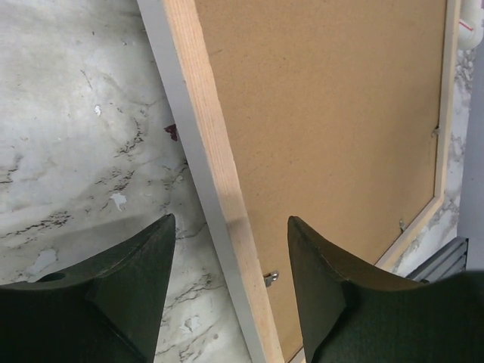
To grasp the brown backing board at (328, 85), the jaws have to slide right.
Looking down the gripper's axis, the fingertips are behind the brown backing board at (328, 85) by one hundred four millimetres.
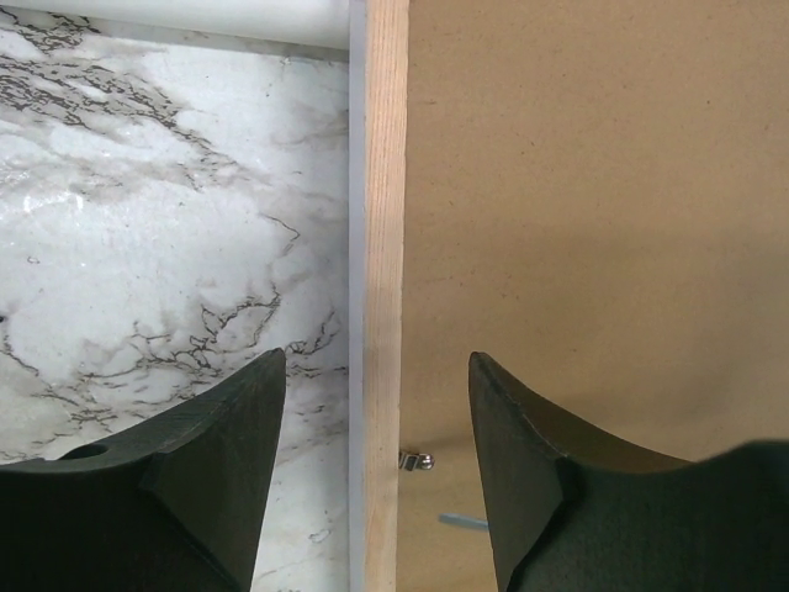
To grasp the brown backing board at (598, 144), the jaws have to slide right.
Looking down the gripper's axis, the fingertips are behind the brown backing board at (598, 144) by ninety-nine millimetres.
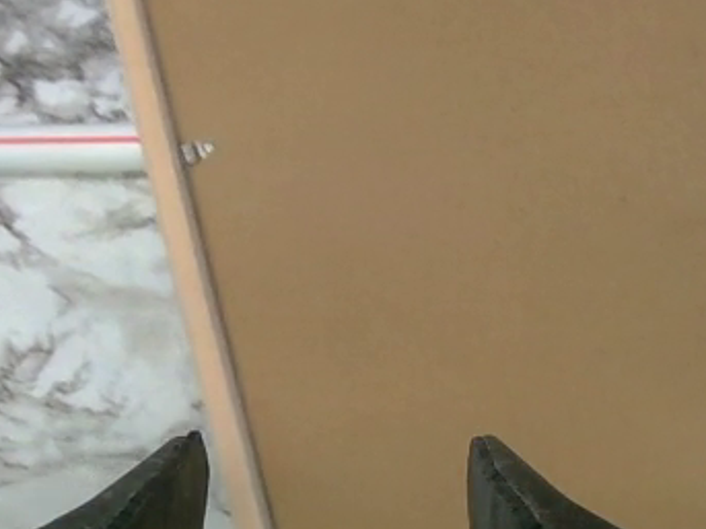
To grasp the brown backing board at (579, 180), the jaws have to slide right.
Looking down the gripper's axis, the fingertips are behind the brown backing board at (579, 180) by one hundred ninety millimetres.
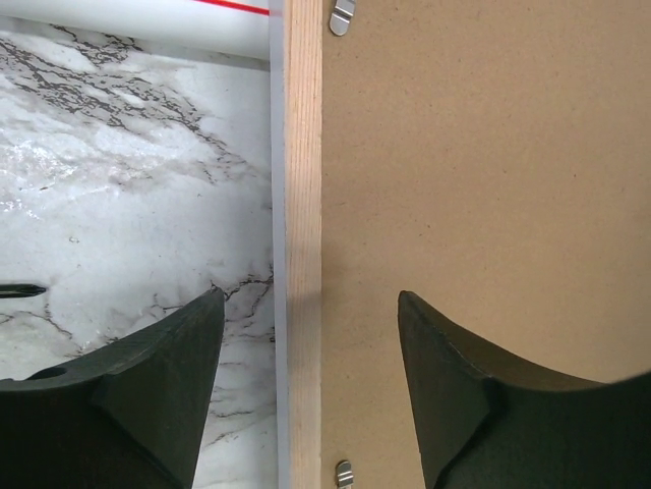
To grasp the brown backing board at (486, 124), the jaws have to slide right.
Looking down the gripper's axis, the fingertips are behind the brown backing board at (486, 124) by eighty-four millimetres.
